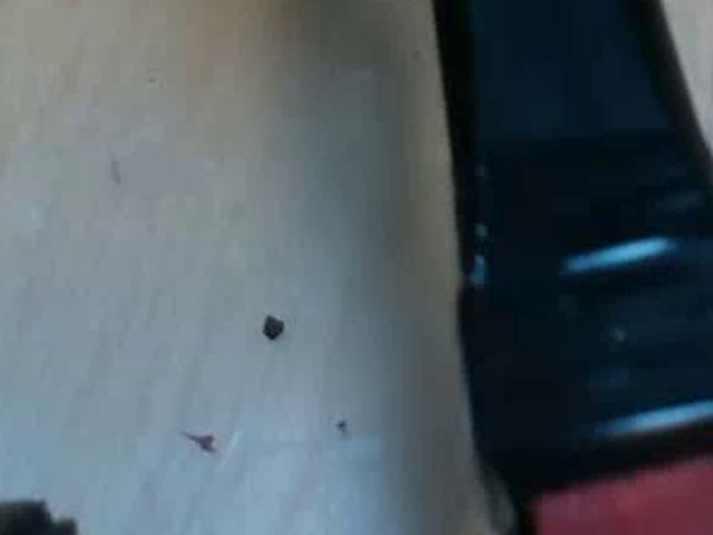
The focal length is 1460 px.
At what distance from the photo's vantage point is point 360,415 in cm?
24.3

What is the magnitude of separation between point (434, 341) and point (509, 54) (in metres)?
0.124

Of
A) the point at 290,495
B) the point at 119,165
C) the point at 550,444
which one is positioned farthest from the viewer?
the point at 119,165

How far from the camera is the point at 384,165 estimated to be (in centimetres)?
25.9

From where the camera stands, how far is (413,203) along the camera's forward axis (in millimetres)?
256

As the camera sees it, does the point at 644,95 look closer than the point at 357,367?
Yes

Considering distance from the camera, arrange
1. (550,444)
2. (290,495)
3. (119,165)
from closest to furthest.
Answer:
(550,444)
(290,495)
(119,165)

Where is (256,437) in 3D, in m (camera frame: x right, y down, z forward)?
(-0.016, 0.028, 0.242)

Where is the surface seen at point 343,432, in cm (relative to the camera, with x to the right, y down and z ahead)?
(-0.2, 2.7, 24.2)

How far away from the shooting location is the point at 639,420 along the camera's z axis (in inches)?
4.26

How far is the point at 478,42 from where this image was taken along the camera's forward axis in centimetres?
12.9

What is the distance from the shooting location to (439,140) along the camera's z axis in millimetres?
260

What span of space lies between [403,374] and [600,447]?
0.138m

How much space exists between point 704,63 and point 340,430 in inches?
3.73

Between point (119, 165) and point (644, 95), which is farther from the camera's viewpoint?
point (119, 165)

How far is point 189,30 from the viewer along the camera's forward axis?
0.270m

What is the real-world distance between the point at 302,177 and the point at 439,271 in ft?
0.097

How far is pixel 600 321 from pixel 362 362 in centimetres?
13.5

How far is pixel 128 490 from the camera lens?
0.789ft

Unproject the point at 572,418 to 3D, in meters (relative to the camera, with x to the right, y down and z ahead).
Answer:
(0.016, 0.011, 0.109)

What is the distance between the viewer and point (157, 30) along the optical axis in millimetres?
271

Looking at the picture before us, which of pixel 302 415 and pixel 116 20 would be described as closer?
pixel 302 415

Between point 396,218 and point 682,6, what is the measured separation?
0.068 meters
